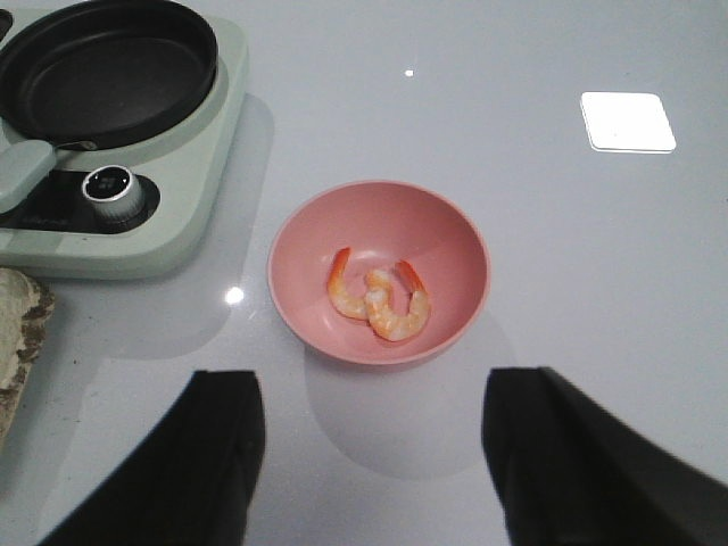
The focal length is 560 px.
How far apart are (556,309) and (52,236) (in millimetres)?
333

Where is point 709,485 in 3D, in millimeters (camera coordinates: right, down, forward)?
(46, 30, 74)

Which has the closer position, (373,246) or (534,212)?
(373,246)

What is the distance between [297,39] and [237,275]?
28.4 centimetres

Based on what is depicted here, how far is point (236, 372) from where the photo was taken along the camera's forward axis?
10.7 cm

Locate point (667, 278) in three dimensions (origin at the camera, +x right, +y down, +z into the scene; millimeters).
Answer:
(218, 13, 401)

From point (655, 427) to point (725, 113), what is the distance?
0.314 meters

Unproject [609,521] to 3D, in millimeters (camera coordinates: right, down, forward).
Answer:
(34, 35, 76)

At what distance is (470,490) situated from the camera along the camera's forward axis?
323 mm

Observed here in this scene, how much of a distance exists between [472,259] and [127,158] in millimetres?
245

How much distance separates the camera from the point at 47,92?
1.434ft

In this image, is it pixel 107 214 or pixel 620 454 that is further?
pixel 107 214

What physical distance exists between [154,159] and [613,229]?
34.0 cm

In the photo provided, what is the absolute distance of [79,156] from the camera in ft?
1.281

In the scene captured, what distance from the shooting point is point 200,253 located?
0.419m

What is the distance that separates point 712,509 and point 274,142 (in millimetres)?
450

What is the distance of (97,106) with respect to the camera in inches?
16.85

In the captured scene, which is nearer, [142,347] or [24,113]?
[142,347]

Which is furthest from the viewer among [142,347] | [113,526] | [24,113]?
[24,113]

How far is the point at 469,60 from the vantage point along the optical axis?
21.49 inches

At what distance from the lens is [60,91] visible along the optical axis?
438mm

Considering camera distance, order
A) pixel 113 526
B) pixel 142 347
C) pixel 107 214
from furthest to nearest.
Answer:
pixel 142 347 → pixel 107 214 → pixel 113 526

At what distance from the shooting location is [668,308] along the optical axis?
387 mm
